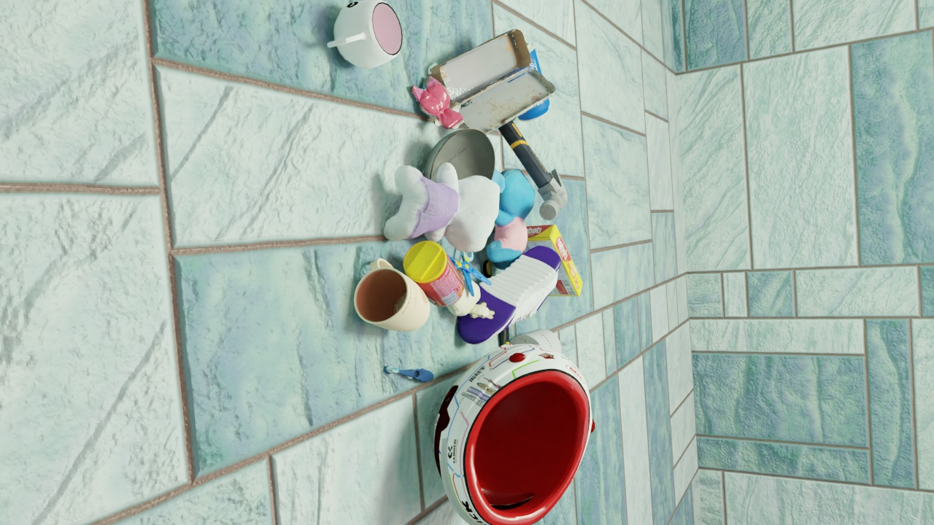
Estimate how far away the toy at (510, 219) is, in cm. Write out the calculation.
Edges: (515, 168), (504, 269)
Real size: about 19.1 cm
Size in the image = sqrt((515 - 504)^2 + (269 - 168)^2) = 102 px
Focal length: about 670 px
Depth = focal length * real size / size in the image = 670 * 19.1 / 102 = 125.5 cm
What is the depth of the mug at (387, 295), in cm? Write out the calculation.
Edges: (359, 280), (422, 326)
Real size: about 11.3 cm
Size in the image = sqrt((422 - 359)^2 + (326 - 280)^2) = 78 px
Depth = focal length * real size / size in the image = 670 * 11.3 / 78 = 97.1 cm
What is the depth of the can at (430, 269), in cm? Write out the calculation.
Edges: (411, 247), (460, 298)
Real size: about 11.1 cm
Size in the image = sqrt((460 - 411)^2 + (298 - 247)^2) = 71 px
Depth = focal length * real size / size in the image = 670 * 11.1 / 71 = 104.7 cm
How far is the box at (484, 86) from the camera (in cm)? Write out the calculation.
Edges: (450, 106), (530, 59)
Real size: about 16.7 cm
Size in the image = sqrt((530 - 450)^2 + (106 - 59)^2) = 93 px
Depth = focal length * real size / size in the image = 670 * 16.7 / 93 = 120.3 cm
